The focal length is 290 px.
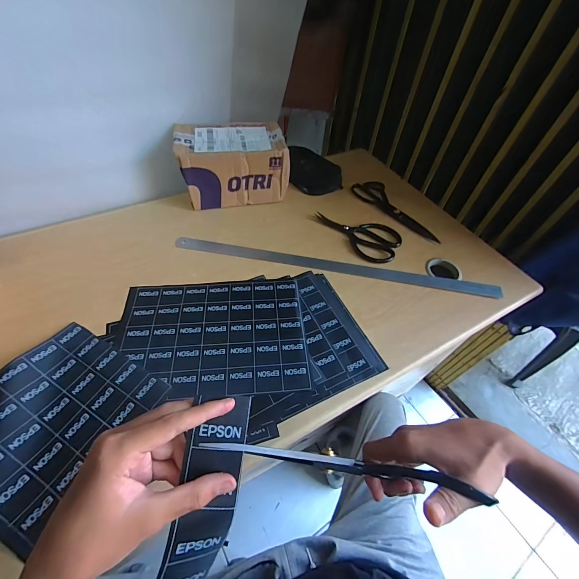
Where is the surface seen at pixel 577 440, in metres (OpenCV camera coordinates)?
(1.077, 0.564, 1.100)

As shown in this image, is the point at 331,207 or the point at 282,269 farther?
the point at 331,207

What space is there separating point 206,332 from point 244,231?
249mm

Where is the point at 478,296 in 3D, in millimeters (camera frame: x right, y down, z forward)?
(351, 13, 547)

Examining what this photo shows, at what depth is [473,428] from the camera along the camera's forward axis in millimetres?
266

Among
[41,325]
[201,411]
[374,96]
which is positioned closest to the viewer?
[201,411]

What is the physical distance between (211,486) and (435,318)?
453mm

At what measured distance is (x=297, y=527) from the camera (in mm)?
881

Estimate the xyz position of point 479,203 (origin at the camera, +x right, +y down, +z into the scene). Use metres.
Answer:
(0.503, -0.227, 0.781)

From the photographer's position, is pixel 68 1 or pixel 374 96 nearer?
pixel 68 1

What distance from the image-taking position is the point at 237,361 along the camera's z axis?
0.444 m

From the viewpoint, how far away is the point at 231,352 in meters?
0.452

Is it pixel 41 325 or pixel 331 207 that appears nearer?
pixel 41 325

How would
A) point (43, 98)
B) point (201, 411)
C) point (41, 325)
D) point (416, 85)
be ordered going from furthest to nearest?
point (416, 85) > point (43, 98) > point (41, 325) > point (201, 411)

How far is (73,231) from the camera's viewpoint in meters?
0.592

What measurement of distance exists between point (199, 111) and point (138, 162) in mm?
200

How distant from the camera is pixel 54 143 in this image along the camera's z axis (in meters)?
0.583

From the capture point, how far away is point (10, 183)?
1.796 ft

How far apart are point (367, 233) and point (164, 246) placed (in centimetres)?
41.5

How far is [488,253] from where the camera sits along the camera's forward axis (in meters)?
0.604

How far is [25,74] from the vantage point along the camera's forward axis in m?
0.513

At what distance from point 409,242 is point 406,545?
542 millimetres

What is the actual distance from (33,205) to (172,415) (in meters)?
0.620
